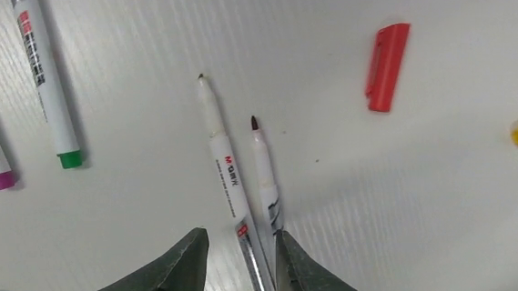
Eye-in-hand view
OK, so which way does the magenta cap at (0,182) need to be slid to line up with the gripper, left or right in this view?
right

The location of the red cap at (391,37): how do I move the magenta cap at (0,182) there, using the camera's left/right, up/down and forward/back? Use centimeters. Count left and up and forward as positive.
(-18.4, +6.9, +0.3)

